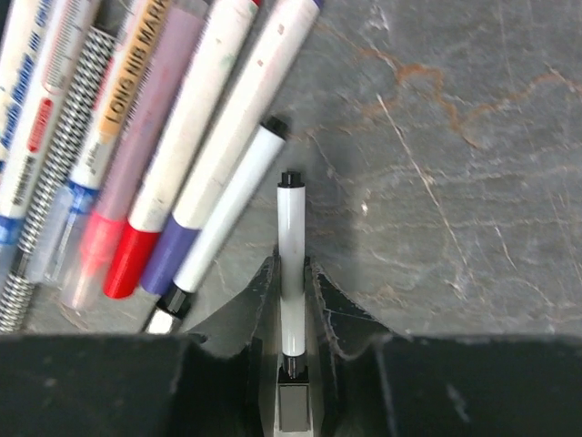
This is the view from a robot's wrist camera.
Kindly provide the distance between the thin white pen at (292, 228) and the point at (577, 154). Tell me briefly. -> About 108 mm, straight-line.
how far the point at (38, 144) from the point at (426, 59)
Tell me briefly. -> Best guess: 136 mm.
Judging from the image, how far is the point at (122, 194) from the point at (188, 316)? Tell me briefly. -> Looks like 55 mm.
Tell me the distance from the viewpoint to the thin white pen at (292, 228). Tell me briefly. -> Close to 137 mm.
